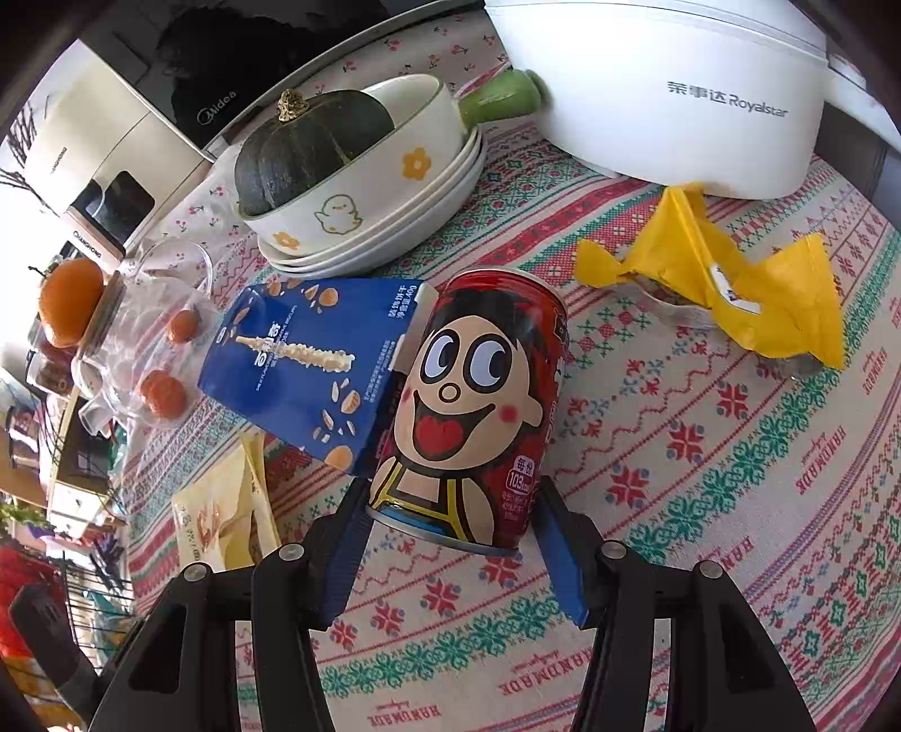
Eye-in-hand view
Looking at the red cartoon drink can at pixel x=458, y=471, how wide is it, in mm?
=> 46 mm
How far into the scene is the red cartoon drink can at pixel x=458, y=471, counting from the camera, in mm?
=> Roughly 90 mm from the viewpoint.
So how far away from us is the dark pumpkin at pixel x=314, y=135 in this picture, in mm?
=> That's 125 mm.
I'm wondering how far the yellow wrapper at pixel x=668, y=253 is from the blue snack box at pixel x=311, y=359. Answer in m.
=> ~0.164 m
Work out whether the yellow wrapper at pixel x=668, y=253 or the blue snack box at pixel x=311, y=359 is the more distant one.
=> It would be the blue snack box.
